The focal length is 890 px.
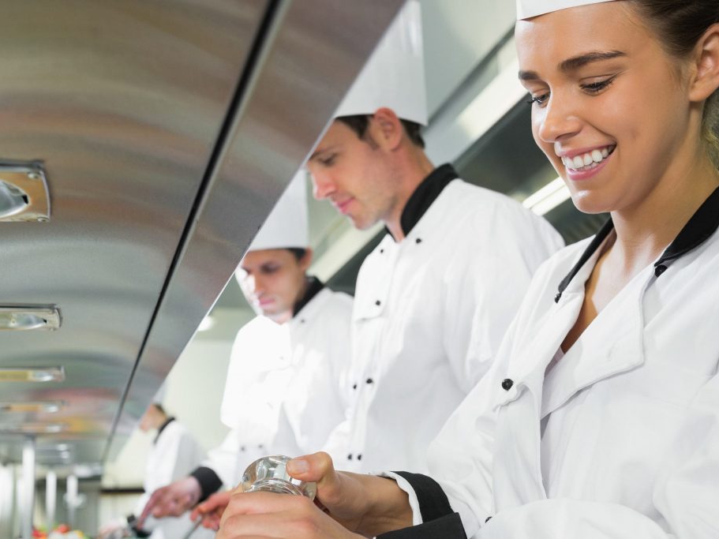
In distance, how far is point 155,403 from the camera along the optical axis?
5265 millimetres

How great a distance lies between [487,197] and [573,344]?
727 mm

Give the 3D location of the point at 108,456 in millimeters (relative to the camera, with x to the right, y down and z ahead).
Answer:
(-900, 671, 3214)

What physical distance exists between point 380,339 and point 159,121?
4.38 ft

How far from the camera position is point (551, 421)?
1086 millimetres

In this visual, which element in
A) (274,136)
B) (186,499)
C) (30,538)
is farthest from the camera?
(186,499)

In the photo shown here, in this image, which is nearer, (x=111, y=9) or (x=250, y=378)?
(x=111, y=9)

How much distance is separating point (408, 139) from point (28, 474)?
142cm

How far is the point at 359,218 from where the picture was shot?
202 centimetres

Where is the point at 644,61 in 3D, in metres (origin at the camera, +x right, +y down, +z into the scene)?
(0.33, -0.24, 1.02)

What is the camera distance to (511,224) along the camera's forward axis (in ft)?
5.68

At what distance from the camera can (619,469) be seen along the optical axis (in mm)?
937

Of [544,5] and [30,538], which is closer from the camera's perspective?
[544,5]

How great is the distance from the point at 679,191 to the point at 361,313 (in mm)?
986

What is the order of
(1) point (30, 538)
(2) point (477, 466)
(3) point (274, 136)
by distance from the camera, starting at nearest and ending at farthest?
(3) point (274, 136) → (2) point (477, 466) → (1) point (30, 538)

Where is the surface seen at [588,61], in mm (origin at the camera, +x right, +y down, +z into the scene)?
(263, -239, 1027)

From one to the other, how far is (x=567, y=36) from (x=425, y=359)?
83 centimetres

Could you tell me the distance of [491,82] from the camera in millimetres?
2541

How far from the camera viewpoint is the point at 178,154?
59 cm

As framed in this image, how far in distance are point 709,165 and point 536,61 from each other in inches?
9.7

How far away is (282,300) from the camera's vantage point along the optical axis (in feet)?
9.69

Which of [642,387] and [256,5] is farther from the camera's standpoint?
[642,387]

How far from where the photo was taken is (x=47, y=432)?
2268 millimetres
